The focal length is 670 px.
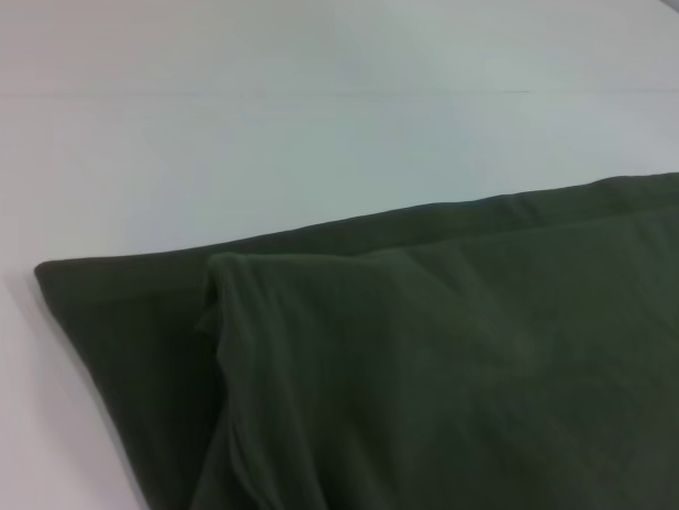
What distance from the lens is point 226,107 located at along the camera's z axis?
348 mm

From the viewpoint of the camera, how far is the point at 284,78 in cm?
38.9

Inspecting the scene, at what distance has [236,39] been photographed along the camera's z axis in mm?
405

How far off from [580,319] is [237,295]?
16.5 cm

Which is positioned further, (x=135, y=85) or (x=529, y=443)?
(x=135, y=85)

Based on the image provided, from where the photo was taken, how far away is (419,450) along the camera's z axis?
8.93 inches

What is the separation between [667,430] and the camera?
278mm

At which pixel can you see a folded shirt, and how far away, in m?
(445, 363), 0.255 m

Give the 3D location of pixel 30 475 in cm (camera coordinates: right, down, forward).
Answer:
(-8.6, 6.1, 18.7)

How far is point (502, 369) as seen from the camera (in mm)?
267

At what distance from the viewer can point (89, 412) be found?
0.205m

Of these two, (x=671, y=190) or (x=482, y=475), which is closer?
(x=482, y=475)

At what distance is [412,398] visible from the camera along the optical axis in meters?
0.237

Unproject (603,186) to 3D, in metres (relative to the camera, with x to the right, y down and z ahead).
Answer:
(0.160, -0.042, 0.412)

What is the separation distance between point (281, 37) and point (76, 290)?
0.253 metres

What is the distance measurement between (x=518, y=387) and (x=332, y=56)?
25.4 centimetres

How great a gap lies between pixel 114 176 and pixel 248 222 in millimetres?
59

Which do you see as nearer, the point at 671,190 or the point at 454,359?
the point at 454,359
